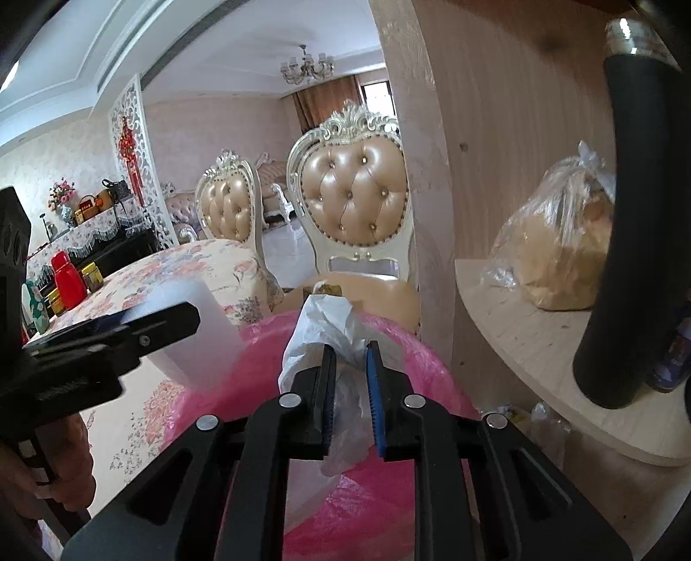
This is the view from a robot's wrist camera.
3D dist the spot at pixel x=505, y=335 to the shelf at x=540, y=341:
3.2 cm
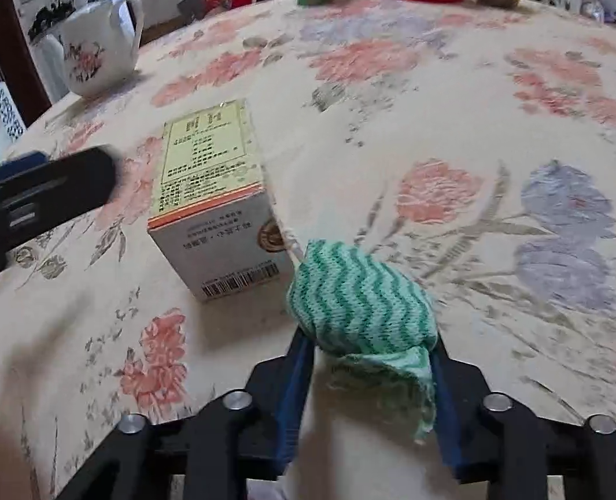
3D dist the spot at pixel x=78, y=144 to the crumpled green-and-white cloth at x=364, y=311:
40.8 cm
